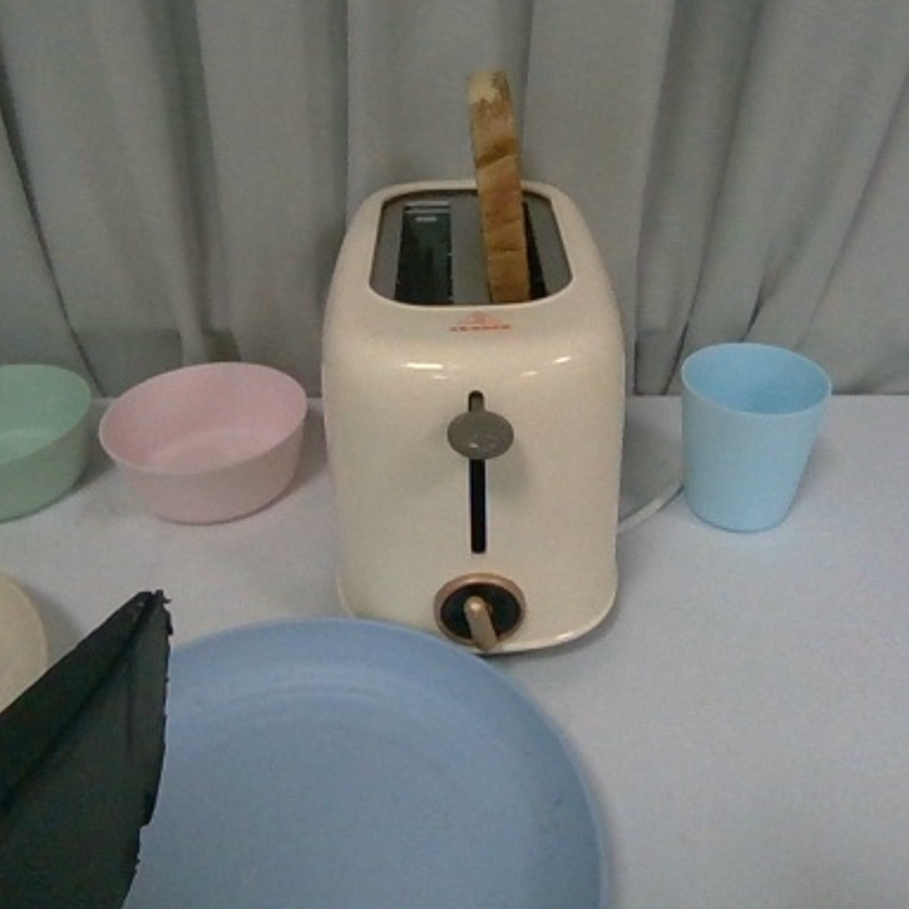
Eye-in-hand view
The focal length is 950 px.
To get the blue plate @ <368, 787> to the light blue cup, which way does it have to go in the frame: down or up?

up

For grasp planning: is the width of the light blue cup less than 10 cm? Answer yes or no.

yes

Reply with right or left: which side of the blue plate @ <368, 787> is the light blue cup on in the image?

right

